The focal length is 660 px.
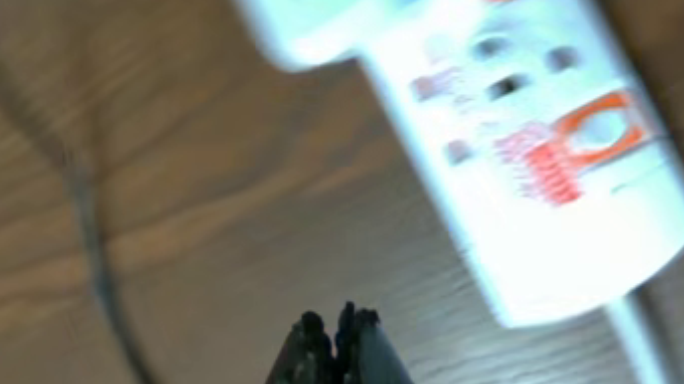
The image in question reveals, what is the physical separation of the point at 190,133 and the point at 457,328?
0.131m

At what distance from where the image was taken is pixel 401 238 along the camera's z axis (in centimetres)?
24.4

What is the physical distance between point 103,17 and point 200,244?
0.106 metres

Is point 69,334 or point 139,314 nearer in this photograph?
point 139,314

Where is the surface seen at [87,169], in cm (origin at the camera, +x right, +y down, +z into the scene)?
(-11.7, -1.0, 29.5)

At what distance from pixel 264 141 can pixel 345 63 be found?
4.6 cm

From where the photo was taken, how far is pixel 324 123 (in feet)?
0.803

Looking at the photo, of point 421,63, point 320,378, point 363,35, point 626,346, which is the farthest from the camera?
point 626,346

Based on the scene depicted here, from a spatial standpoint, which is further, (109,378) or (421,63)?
(109,378)

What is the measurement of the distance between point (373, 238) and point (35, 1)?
18.6 centimetres

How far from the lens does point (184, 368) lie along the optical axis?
0.300 metres

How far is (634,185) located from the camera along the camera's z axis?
187 mm

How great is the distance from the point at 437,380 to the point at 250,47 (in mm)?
145

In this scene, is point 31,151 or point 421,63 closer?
point 421,63

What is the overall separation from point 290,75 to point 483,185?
0.284ft

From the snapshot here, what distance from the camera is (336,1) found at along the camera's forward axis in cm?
17.5

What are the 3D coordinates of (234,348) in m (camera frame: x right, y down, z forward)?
(-0.047, 0.067, 0.287)

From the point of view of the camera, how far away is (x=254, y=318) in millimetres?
279

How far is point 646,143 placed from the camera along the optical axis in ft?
0.618

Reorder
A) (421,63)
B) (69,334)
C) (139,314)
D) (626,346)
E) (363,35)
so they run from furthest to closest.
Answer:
1. (69,334)
2. (139,314)
3. (626,346)
4. (421,63)
5. (363,35)

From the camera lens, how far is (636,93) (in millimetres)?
192

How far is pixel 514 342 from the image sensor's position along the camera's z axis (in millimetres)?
238

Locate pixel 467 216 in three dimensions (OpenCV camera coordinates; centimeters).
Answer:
(3.9, 0.7, 21.0)
